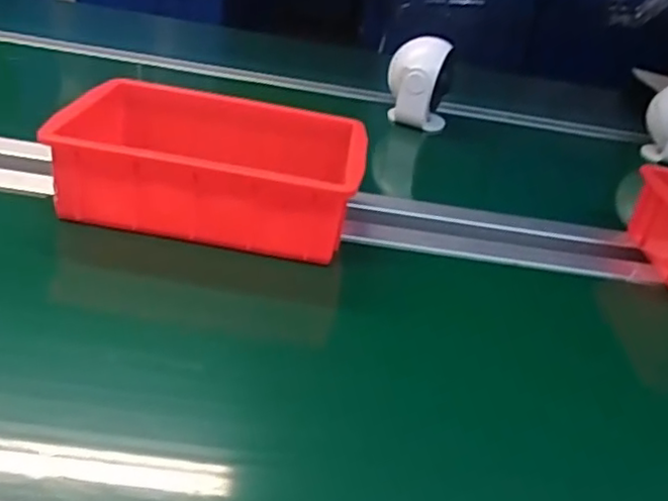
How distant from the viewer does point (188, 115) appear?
31.64 inches

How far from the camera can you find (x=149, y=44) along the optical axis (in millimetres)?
2582

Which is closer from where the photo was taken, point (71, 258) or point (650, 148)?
point (71, 258)

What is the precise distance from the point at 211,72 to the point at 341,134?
0.617m

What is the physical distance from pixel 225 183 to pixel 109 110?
253 millimetres

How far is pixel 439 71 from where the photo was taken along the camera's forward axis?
3.428 feet

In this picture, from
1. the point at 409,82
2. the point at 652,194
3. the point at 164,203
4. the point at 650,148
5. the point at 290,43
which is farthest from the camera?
the point at 290,43

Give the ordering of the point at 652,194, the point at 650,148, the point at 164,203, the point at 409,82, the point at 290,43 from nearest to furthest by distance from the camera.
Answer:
the point at 164,203, the point at 652,194, the point at 409,82, the point at 650,148, the point at 290,43

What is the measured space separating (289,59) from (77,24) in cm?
83.4

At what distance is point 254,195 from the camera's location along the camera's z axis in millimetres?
624

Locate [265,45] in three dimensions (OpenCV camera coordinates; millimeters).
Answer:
(-253, -754, 2477)

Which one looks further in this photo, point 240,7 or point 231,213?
point 240,7

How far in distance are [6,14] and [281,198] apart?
235.9 centimetres

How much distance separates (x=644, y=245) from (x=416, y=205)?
28.0 centimetres

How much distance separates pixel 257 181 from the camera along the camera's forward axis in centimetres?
61.9

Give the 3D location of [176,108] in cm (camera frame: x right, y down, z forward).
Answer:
(-18.8, -16.9, 80.0)

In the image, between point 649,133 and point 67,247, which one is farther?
point 649,133

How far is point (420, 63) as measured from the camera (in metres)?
1.057

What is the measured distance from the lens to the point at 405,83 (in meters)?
1.051

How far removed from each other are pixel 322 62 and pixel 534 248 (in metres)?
1.804

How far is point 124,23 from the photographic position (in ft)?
8.366

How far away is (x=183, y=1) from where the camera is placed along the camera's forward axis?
2.477 m

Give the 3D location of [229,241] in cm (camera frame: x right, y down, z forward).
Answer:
(-10.0, -0.8, 64.7)
